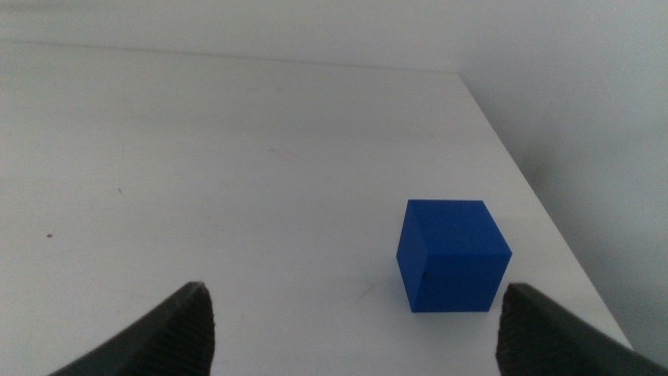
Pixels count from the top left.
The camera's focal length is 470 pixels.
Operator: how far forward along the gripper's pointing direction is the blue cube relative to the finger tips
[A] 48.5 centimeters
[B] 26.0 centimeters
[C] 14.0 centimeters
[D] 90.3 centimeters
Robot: [C]
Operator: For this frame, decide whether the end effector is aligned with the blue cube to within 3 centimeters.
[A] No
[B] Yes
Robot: [A]
